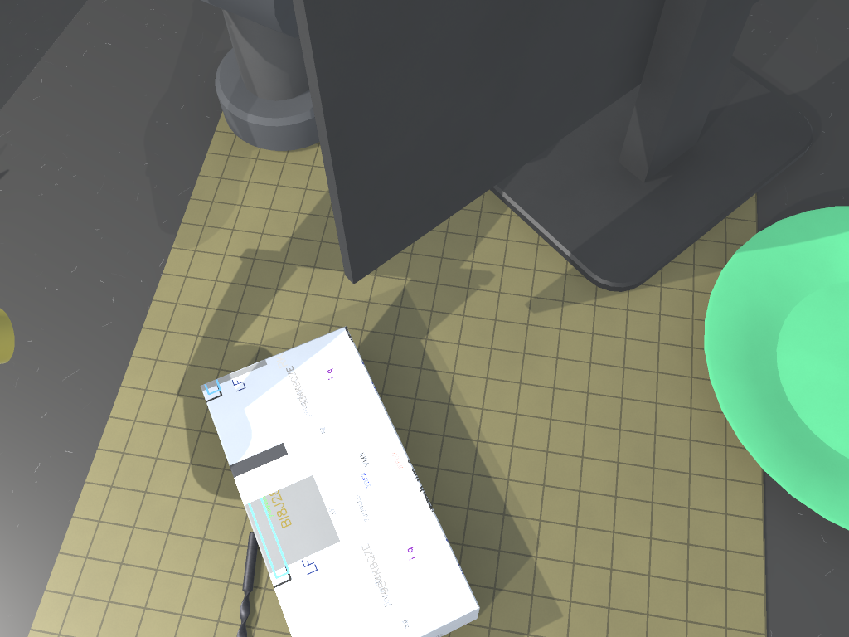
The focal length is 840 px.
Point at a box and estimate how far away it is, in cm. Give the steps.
Location: (336, 498)
Endpoints: (256, 537), (414, 472)
Size in pixels = sqrt((414 - 256)**2 + (537 - 472)**2) = 171 px
Physical size ~ 9.2 cm
Distance from the camera = focal length * physical size / size in pixels = 840 * 9.2 / 171 = 45.2 cm
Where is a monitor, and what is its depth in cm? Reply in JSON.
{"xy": [516, 92], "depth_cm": 44.2}
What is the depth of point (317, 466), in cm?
47.0
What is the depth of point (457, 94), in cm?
40.5
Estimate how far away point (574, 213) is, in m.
0.582
